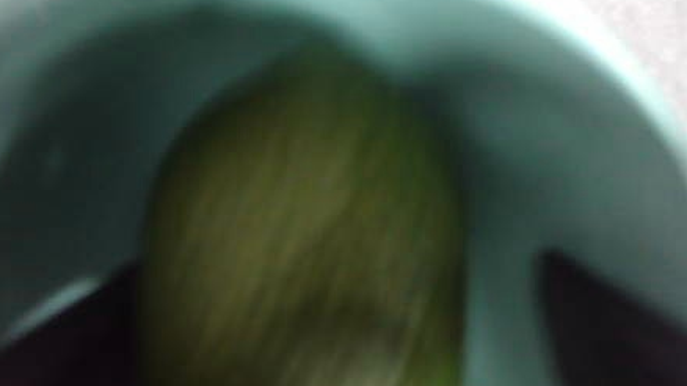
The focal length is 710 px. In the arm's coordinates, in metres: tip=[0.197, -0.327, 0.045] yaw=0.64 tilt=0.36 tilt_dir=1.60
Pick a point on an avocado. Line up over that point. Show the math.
Avocado: pixel (308, 275)
Where the gripper would land: (355, 274)
Offset right in the picture ≈ -0.013 m
Offset up in the picture ≈ 0.011 m
Picture right, in the arm's axes = (cos(yaw), sin(yaw)) = (cos(0.64), sin(0.64)) = (0.802, 0.597)
Picture up, in the arm's axes = (-sin(yaw), cos(yaw)) = (-0.597, 0.802)
Move = offset right × picture right + offset up × picture up = -0.013 × (0.802, 0.597) + 0.011 × (-0.597, 0.802) = (-0.017, 0.001) m
Target = tip + move = (0.197, -0.327) + (-0.017, 0.001) = (0.180, -0.326) m
Distance to move = √((-0.017)² + 0.001²) = 0.017 m
Lined up to begin with (within 0.02 m)? 0.017 < 0.02, so yes
